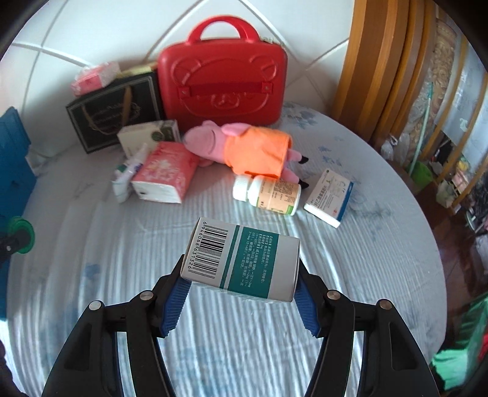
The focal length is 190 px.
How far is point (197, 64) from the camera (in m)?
0.295
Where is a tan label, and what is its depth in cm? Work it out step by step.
Pixel: (277, 194)
Edges: (260, 191), (295, 200)
Size in the image = √((295 − 260)² + (200 − 191)²) = 36 px
Physical size ≈ 5.5 cm
Depth = focal length × physical size / size in the image = 190 × 5.5 / 36 = 29.0 cm
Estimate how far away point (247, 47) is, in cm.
28.5
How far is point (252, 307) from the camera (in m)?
0.223
